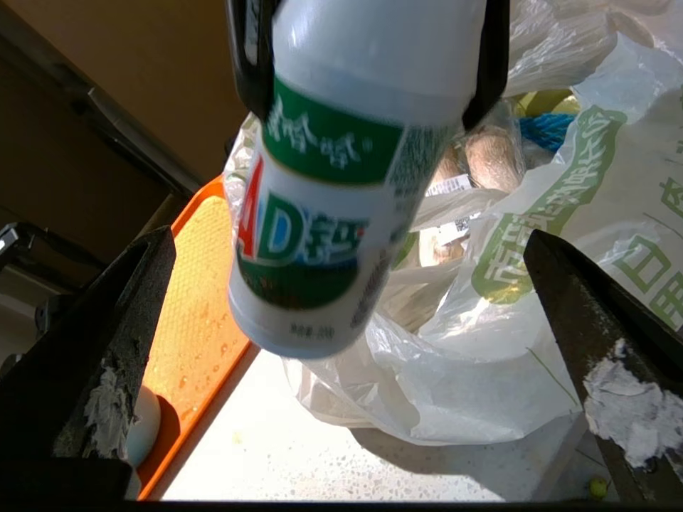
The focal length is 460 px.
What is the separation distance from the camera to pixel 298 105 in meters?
0.098

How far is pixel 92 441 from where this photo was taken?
0.073 metres

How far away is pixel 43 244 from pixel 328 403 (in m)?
0.758

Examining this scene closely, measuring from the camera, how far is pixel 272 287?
12.6 cm

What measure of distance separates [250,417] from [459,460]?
0.232 metres

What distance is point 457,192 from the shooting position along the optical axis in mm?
410

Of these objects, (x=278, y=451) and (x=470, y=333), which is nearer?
(x=470, y=333)

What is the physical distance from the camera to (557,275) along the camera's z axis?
11.0 cm

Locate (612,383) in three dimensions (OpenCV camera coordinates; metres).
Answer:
(0.051, 0.024, 0.089)

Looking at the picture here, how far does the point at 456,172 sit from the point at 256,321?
1.138ft

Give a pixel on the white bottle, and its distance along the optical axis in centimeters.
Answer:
[321, 213], 10.9 centimeters

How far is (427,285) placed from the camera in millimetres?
346

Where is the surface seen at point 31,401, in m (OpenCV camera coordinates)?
(-0.047, 0.022, 0.066)

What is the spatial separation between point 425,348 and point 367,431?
0.172 meters

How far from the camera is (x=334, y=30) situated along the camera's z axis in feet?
0.295

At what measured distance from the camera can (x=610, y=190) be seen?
0.278 metres

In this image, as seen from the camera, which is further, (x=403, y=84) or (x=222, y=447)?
(x=222, y=447)

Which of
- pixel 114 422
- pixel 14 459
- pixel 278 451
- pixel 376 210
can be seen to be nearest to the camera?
pixel 14 459
